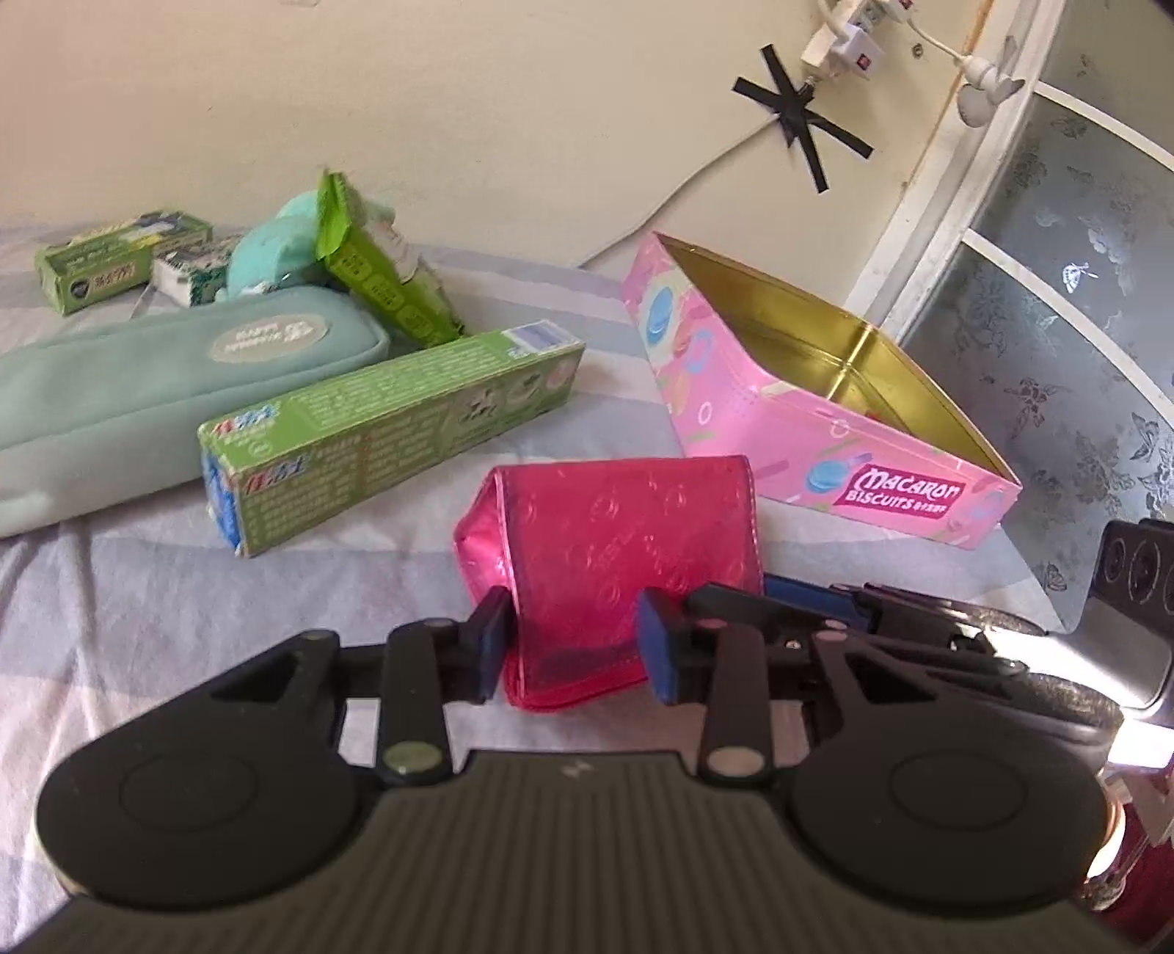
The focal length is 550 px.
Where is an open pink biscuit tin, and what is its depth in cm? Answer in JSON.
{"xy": [866, 439], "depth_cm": 28.3}
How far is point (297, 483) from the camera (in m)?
0.168
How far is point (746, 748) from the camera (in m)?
0.063
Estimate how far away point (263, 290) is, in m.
0.230
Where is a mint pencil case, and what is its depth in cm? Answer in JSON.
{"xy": [169, 382], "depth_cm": 16.2}
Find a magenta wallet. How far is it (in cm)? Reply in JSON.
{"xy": [613, 543], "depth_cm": 15.5}
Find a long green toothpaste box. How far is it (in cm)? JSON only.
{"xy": [382, 434], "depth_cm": 19.4}
